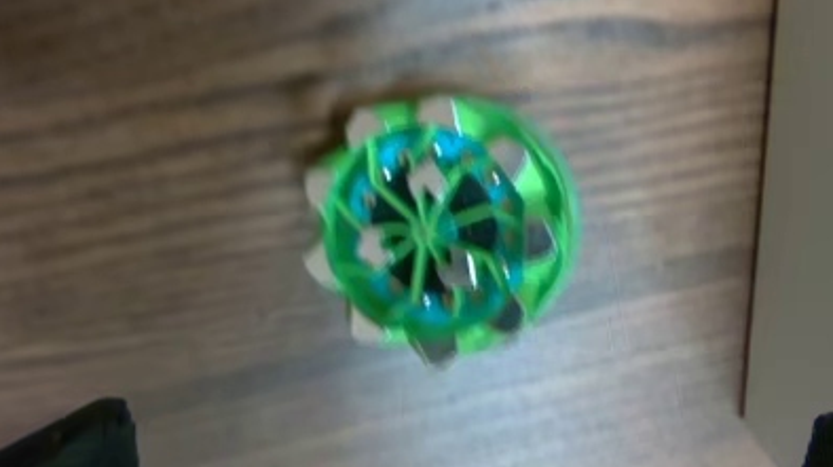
Question: how far r the fingers from the green ridged toy
Give it in inches. No need to be exact.
Answer: About 2 inches.

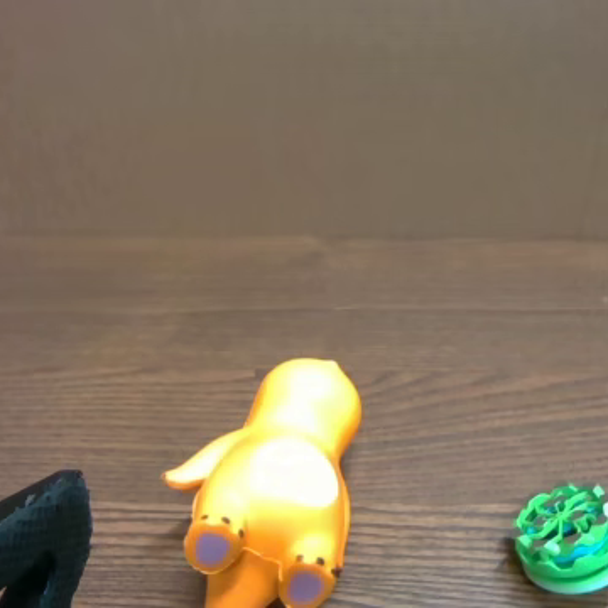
Question: how far r the fingers from the orange toy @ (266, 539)
Give it in inches. No need to be exact.
Answer: About 6 inches.

